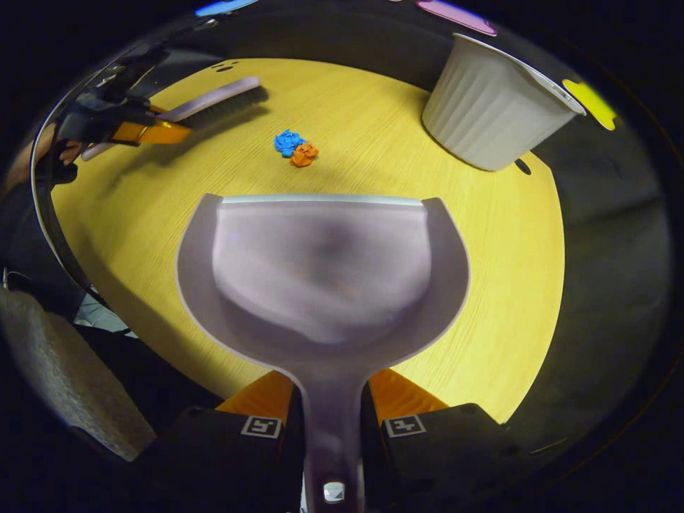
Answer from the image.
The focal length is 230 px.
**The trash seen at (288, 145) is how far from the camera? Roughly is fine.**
24 cm.

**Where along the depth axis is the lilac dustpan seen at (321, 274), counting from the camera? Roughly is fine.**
18 cm.

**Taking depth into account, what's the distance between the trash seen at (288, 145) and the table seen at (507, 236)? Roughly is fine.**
32 cm.

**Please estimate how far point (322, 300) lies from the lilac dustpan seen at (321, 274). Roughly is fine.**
2 cm.

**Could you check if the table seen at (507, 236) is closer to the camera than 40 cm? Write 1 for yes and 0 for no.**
1

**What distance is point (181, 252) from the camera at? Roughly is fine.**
14 cm.

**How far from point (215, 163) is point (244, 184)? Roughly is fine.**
7 cm.

